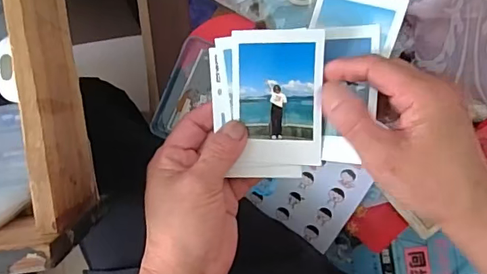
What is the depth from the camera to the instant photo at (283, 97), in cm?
28.6
